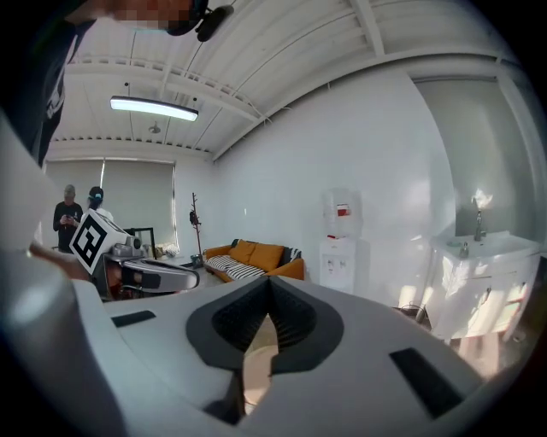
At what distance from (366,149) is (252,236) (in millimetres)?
2106

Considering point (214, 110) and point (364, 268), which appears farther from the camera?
point (214, 110)

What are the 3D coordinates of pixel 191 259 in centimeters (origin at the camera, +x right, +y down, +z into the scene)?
(-195.6, 104.7, 270.7)

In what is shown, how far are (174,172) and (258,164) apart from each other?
2.241m

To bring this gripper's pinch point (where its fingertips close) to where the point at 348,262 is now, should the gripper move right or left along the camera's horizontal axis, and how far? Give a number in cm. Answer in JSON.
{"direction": "right", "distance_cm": 64.8}

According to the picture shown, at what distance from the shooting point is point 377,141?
96.7cm

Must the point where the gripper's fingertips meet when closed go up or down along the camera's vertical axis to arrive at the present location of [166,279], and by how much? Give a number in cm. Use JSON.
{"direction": "down", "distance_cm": 2.9}

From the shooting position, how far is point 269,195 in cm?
199.8

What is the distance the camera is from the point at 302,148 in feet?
5.133

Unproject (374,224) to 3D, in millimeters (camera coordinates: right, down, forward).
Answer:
(981, 91, 1052)

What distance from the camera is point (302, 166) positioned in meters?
1.588

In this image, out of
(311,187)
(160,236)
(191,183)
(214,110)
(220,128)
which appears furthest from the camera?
(191,183)

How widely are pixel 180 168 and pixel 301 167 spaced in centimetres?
297.6

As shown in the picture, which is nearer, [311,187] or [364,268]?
[364,268]

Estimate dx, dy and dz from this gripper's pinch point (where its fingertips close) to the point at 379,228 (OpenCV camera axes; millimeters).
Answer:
(1020, 70, 918)

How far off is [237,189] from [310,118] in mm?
1863

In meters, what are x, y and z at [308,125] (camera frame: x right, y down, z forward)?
(0.479, -1.186, 1.474)

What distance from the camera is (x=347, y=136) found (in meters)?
1.171

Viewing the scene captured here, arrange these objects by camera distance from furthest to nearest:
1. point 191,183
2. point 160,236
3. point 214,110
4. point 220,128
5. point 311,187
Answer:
point 191,183 > point 160,236 > point 220,128 > point 214,110 > point 311,187

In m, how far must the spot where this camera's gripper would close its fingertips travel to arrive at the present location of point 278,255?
1.657

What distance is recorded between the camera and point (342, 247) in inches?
39.71

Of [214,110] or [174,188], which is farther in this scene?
[174,188]

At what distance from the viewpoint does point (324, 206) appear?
3.872 feet

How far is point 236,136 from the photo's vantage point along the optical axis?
2412 mm

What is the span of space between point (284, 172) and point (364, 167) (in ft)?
3.407

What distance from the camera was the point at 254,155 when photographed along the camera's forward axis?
223.3cm

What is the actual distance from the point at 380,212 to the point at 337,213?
458mm
